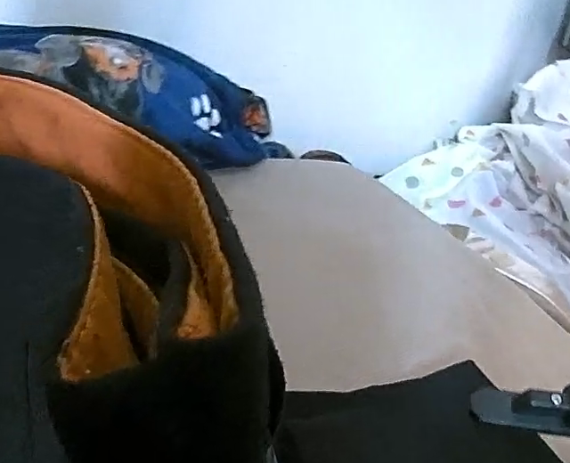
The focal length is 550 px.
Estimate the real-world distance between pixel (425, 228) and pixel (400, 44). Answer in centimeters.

42.3 cm

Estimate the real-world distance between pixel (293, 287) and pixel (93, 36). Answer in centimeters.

38.1 cm

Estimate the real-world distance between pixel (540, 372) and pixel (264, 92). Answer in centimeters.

59.4 cm

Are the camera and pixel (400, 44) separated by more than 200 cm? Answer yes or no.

no

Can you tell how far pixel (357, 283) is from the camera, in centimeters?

58.6 cm

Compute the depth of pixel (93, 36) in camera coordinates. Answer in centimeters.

60.6 cm

